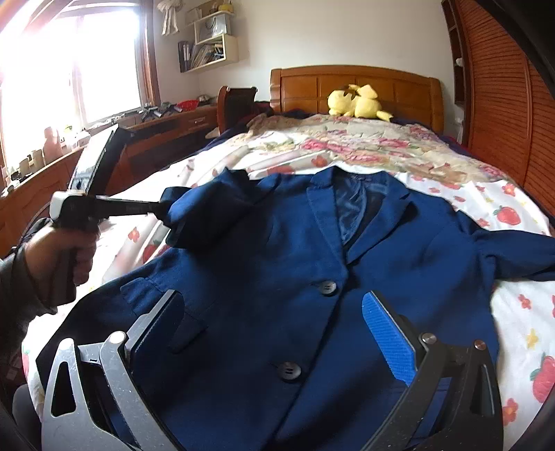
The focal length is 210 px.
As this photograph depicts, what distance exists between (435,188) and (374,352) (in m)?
0.491

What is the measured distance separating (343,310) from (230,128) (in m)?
1.286

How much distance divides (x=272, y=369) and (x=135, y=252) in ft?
0.908

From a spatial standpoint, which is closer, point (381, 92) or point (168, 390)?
point (168, 390)

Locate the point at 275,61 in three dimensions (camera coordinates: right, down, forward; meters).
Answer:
(0.040, -1.496, 1.414)

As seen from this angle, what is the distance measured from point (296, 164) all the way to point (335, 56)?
1.471 meters

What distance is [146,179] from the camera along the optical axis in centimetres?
63.3

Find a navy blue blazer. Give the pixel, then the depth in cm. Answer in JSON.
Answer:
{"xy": [284, 264], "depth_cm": 25.5}

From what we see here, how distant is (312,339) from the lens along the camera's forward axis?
0.171 meters

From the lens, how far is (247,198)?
1.239ft

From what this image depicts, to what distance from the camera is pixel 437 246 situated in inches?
9.42

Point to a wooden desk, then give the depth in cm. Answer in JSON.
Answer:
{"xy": [149, 128], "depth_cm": 109.5}

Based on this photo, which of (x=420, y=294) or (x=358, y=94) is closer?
(x=420, y=294)

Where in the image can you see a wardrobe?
[503,97]

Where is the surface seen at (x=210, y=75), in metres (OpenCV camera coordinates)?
(-0.603, -1.580, 1.649)

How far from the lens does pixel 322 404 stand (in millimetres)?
120

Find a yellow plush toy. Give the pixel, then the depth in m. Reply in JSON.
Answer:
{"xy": [357, 101], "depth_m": 1.172}

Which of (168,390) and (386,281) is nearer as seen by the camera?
(168,390)

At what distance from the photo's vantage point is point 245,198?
1.206 feet

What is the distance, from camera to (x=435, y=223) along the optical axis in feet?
0.937

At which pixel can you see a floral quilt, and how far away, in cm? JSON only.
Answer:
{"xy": [364, 142], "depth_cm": 90.6}

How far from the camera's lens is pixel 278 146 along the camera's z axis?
33.06 inches
